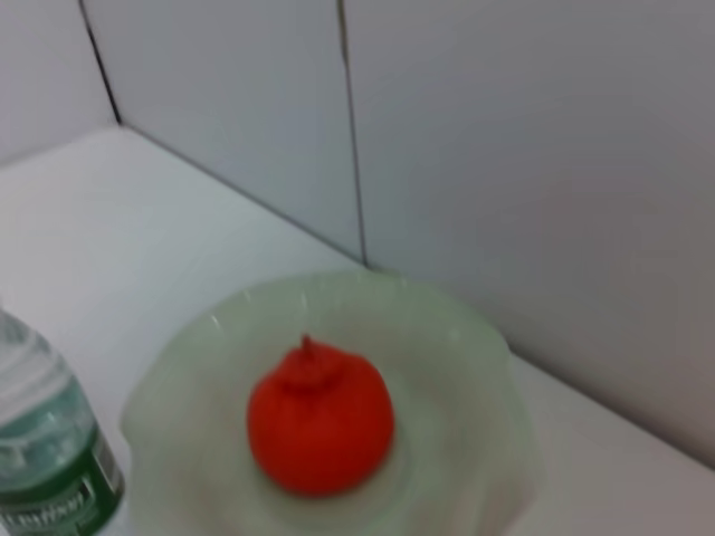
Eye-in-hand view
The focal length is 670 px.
Is the plate at 476,369 less than 160 mm away from where the picture was taken?
Options: Yes | No
No
Does pixel 99,359 lie farther from the camera than pixel 84,401?
Options: Yes | No
Yes
Is the distance from the camera to pixel 546,106 smaller than the distance from the camera to pixel 187,285?
Options: Yes | No
Yes
Check: pixel 127,412 nearer than 500 mm to camera?
Options: Yes | No
Yes
Can you tell how far pixel 74,332 is from the camera?
Options: 149 mm | 513 mm | 80 mm | 276 mm
513 mm
quick q: pixel 371,171 under 300 mm from the cam?
Options: Yes | No
No
Tell me the distance between pixel 127,412 and the plate at 476,369.
Options: 199 mm | 834 mm | 1707 mm | 408 mm
199 mm
